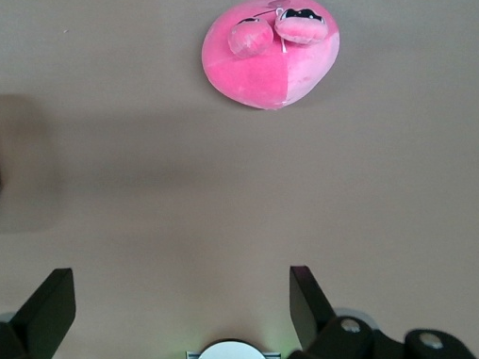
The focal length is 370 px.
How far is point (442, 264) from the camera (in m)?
0.640
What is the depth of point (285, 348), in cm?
70.2
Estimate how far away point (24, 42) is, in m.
0.596
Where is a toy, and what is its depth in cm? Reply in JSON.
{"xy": [271, 48], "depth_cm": 43.0}
